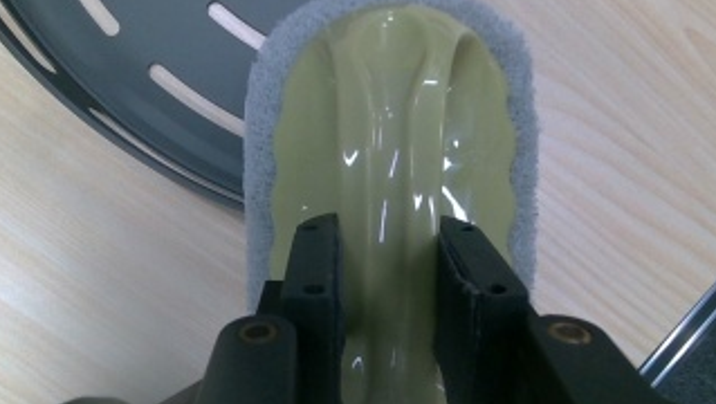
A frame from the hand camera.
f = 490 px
[request] Compared with the surface at (37, 113), is the oval scrubber near (393, 126) farther from the camera? True or false?
[reply] false
[request] Checking: how far is the surface at (613, 3) from my camera right now? Answer in centimetres. Just the number.
[reply] 25.1
[request] Which one's further back, the surface at (499, 34) or the surface at (427, 61)?
[reply] surface at (499, 34)
[request] Which is more close to camera, the surface at (678, 389) or the surface at (674, 200)?
[reply] surface at (674, 200)
[request] Give the 3D distance separating the oval scrubber near (393, 126) and the surface at (613, 3). Answer in centimetres. Just the number.
[reply] 21.4
[request] depth of the surface at (57, 153)
Answer in centimetres. Just the number.
[reply] 23.3
[request] Give an estimate of the distance between the surface at (674, 200) and the surface at (499, 34). Answer in centimetres. Just the number.
[reply] 19.8
[request] Now find how far the surface at (427, 61) is from the surface at (57, 153). Answer in centimetres. Just the number.
[reply] 21.0
